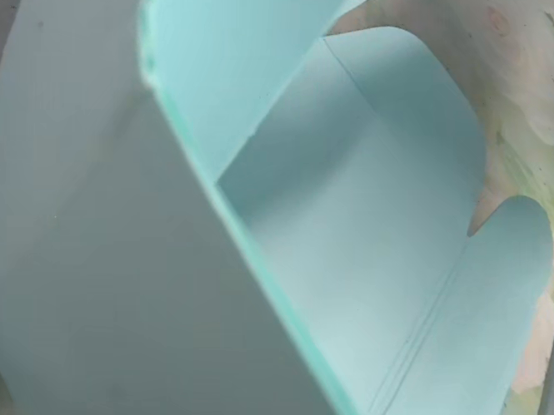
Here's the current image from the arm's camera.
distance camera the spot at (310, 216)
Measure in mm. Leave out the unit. 225
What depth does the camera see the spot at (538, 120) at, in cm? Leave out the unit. 40.0
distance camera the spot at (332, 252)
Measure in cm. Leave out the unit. 22.6
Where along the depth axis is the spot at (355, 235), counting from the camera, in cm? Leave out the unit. 23.8
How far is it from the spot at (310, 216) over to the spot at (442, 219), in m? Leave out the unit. 0.085
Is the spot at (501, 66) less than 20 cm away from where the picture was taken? no
